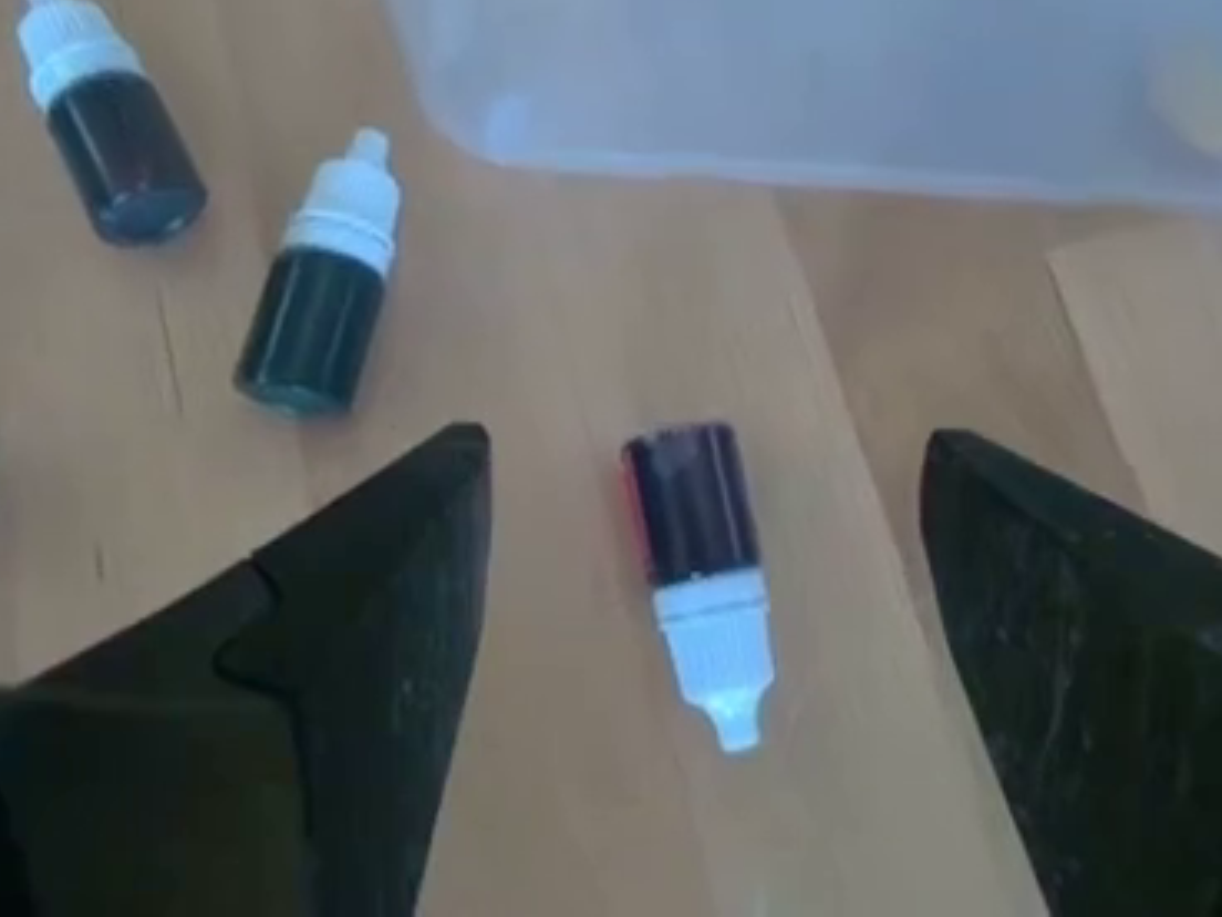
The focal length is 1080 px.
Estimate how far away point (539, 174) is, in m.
0.198
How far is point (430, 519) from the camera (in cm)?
8.2
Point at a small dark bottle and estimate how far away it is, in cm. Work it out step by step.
Pixel: (114, 131)
Edge pixels: (50, 134), (152, 86)
Size in the image = sqrt((152 - 50)^2 + (134 - 86)^2) = 113 px
Real size ≈ 1.8 cm
Depth = focal length * real size / size in the image = 1080 * 1.8 / 113 = 17.2 cm
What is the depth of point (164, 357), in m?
0.179
